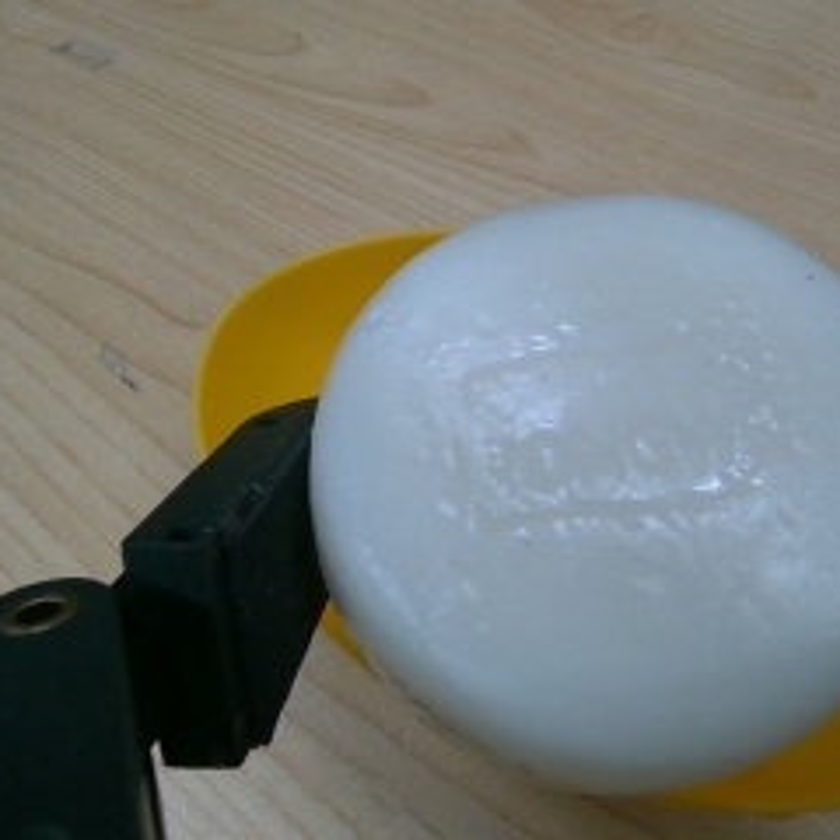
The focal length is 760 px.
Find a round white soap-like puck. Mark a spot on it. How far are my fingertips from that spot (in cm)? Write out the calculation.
Where the fingertips would meet: pixel (598, 464), depth ≈ 11.2 cm
Round white soap-like puck: pixel (624, 460), depth ≈ 7.1 cm
Forward = object depth - fingertip depth = 7.1 - 11.2 = -4.1 cm
Right of the fingertips ≈ -0.1 cm
Down from the fingertips ≈ -0.3 cm
Straight-line distance = √(forward² + right² + down²) = √((-4.1)² + (-0.1)² + (-0.3)²) = 4.1 cm
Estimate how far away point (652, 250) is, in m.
0.081
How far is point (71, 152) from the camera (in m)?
0.225
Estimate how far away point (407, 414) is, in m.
0.074
